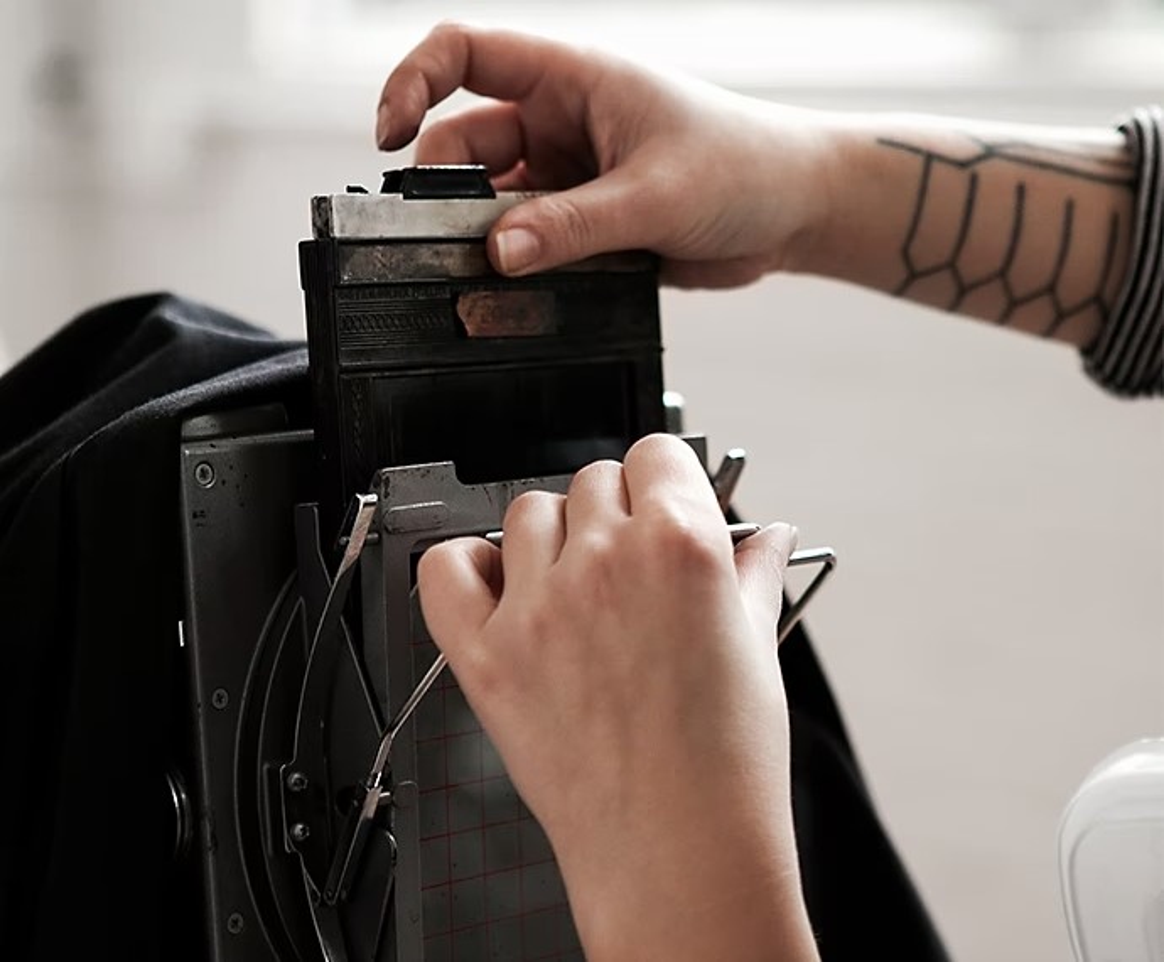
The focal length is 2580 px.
Input: Planning a pinch grasp on the metal lever near (x=371, y=794): how wide is it?
Output: 0.9 centimeters.
